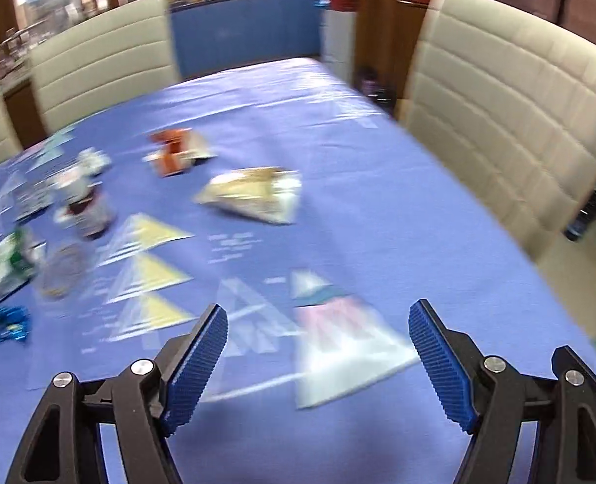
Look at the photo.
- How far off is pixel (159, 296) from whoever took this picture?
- 22.5 cm.
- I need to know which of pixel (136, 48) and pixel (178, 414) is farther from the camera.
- Pixel (136, 48).
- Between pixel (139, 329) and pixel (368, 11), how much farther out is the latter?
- 126.3 cm.
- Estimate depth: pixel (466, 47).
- 35.8 cm.
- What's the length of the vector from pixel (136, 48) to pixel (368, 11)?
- 160.4 cm.
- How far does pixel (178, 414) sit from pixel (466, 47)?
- 55.1 cm.
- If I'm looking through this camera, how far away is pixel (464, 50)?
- 36.4 cm.
